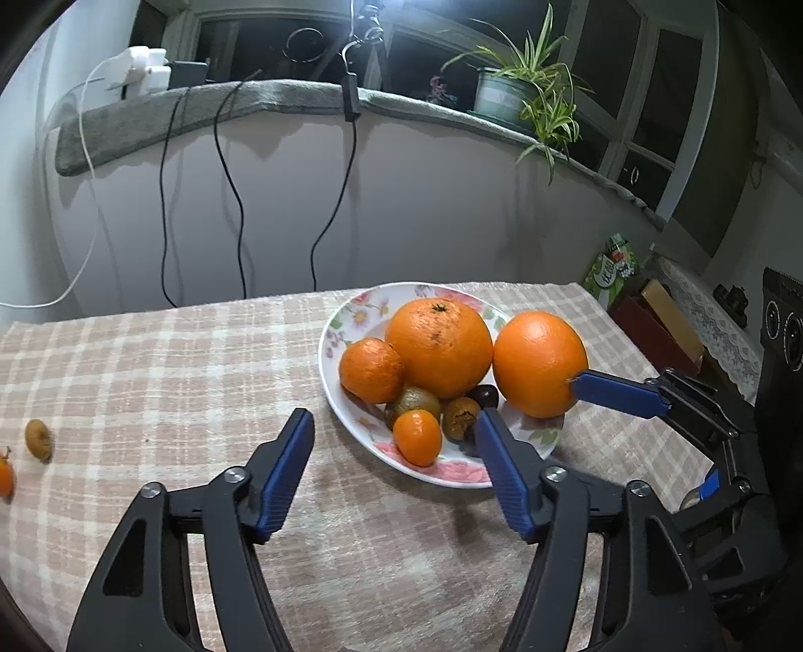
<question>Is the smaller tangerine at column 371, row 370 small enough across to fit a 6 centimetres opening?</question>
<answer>Yes.</answer>
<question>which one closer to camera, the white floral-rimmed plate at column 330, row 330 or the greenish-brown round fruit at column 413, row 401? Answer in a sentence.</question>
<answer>Comparing the white floral-rimmed plate at column 330, row 330 with the greenish-brown round fruit at column 413, row 401, the nearer to the camera is the greenish-brown round fruit.</answer>
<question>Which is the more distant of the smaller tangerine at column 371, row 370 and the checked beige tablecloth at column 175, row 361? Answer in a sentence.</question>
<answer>Of the smaller tangerine at column 371, row 370 and the checked beige tablecloth at column 175, row 361, the one with the larger depth is the checked beige tablecloth.</answer>
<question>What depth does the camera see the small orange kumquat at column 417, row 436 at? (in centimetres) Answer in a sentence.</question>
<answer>The small orange kumquat at column 417, row 436 sits 14.3 centimetres from the camera.</answer>
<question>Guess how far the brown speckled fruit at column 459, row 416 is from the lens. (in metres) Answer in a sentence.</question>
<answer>From the lens, the brown speckled fruit at column 459, row 416 is about 0.179 metres away.</answer>
